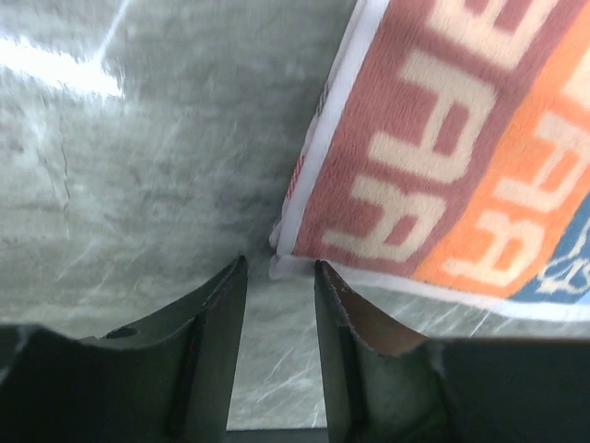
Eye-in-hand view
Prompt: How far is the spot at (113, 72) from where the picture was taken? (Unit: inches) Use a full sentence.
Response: The spot at (113, 72) is at a depth of 4.0 inches.

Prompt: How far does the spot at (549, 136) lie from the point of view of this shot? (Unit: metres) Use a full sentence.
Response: The depth of the spot at (549, 136) is 0.138 metres.

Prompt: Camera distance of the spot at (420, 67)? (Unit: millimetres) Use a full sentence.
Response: From the lens, the spot at (420, 67) is about 115 millimetres away.

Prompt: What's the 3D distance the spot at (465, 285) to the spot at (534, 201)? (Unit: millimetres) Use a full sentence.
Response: Going straight from the spot at (465, 285) to the spot at (534, 201) covers 51 millimetres.

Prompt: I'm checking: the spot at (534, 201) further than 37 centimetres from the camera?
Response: no

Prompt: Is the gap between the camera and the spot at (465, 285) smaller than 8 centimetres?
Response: no

